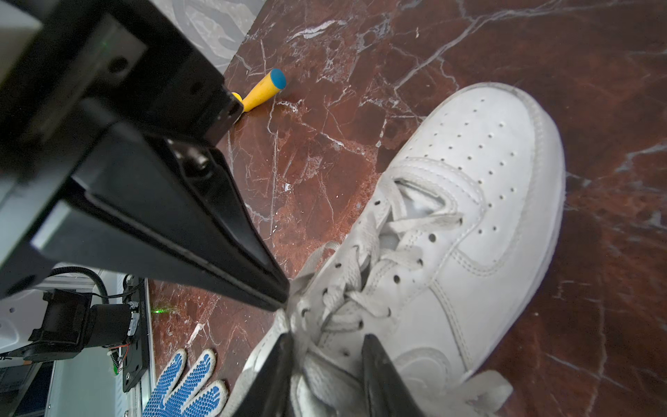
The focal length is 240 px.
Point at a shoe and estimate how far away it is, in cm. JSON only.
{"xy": [431, 277], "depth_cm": 10.7}
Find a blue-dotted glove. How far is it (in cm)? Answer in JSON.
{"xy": [170, 403], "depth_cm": 30.9}
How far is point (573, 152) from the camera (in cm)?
14.1
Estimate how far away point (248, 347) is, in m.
0.260
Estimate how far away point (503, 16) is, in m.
0.188
